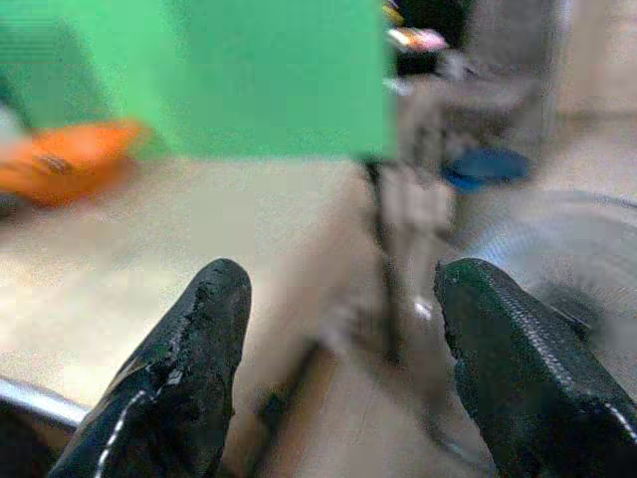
If I'm looking through this camera, how far away is the surface at (480,287)?
a: 16 centimeters b: 8 centimeters
b
From this vantage point, how far off is the surface at (25,370)?
a: 27 centimeters b: 15 centimeters c: 9 centimeters
a
Tell me which of the surface at (252,249) and the surface at (58,424) is more distant from the lens.
a: the surface at (58,424) b: the surface at (252,249)
b
Can you estimate how far the surface at (82,166) is from the surface at (63,397)?
a: 14 centimeters b: 3 centimeters c: 29 centimeters d: 6 centimeters
c
Give the 3D distance separating the surface at (252,249) and the surface at (58,424).
a: 38 centimeters b: 26 centimeters c: 12 centimeters d: 18 centimeters
d
